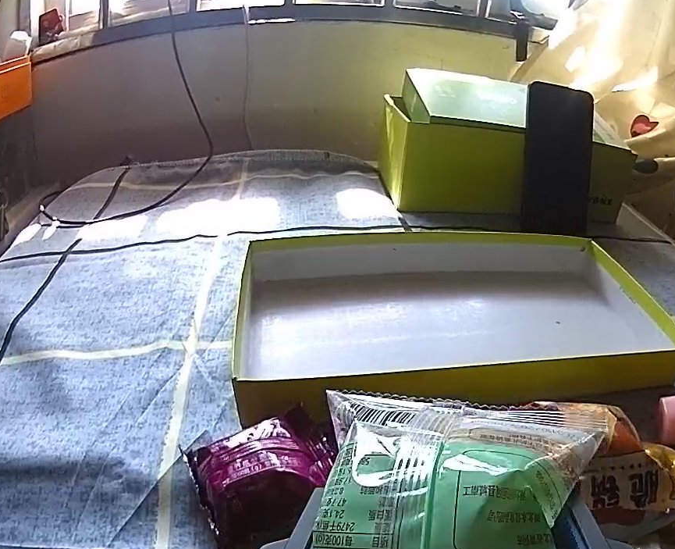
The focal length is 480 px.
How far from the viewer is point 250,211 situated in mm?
480

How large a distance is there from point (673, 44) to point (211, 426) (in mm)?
796

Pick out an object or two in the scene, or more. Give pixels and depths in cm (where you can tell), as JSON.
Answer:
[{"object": "shallow yellow-green tray", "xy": [460, 381], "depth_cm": 23.0}, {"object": "clear green-printed snack pack", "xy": [453, 541]}]

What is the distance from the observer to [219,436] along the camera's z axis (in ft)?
0.744

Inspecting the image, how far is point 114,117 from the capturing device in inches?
25.41

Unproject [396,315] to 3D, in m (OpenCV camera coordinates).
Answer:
(0.039, 0.027, 0.319)

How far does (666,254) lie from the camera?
43.5 cm

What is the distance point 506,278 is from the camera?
0.364 meters

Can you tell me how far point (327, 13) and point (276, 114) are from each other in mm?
165

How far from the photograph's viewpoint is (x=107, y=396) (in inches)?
10.07

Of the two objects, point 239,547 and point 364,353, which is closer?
point 239,547

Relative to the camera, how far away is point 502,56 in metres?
0.652

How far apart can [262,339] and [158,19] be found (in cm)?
56.7

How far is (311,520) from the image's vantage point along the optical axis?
9.3 centimetres

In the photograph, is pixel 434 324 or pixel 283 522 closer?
pixel 283 522

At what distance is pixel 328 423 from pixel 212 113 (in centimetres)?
56.6

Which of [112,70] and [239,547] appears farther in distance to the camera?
[112,70]

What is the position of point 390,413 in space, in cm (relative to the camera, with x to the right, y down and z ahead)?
(1.3, 3.5, 11.7)
